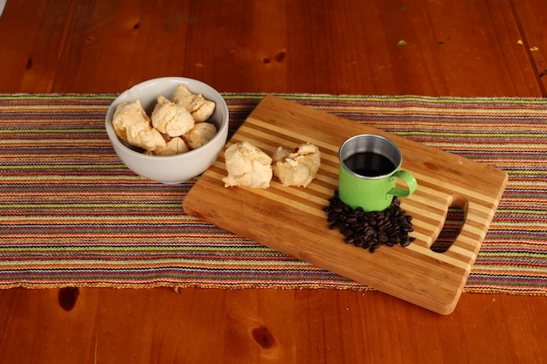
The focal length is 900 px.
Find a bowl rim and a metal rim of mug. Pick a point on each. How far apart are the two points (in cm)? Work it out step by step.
Bowl rim: at (147, 85), depth ~ 110.8 cm
Metal rim of mug: at (373, 147), depth ~ 103.9 cm
Gap across the image ~ 28.2 cm
Depth gap = 110.8 - 103.9 = 6.9 cm
Straight-line distance = sqrt(gap across the image**2 + depth gap**2) = sqrt(28.2**2 + 6.9**2) = 29.0 cm
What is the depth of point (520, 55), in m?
1.306
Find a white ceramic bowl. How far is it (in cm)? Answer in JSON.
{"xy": [177, 161], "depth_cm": 104.7}
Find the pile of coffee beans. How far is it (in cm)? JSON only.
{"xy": [370, 224], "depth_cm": 102.8}
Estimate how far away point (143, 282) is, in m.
1.026
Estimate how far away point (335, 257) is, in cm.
101.6
